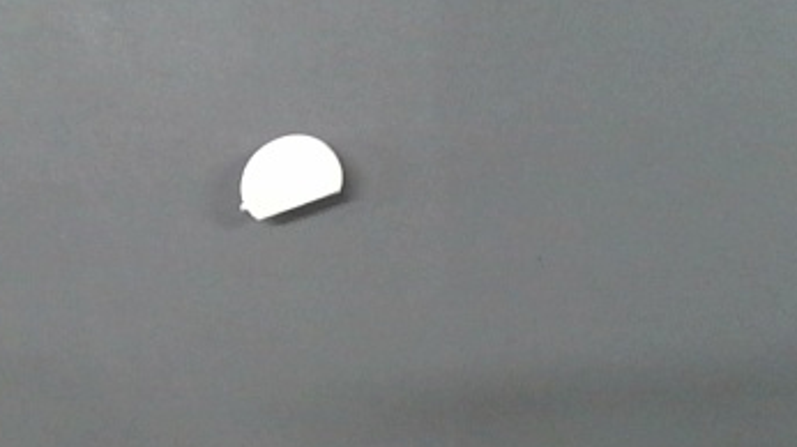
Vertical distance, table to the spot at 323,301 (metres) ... 0.00
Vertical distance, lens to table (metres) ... 0.58
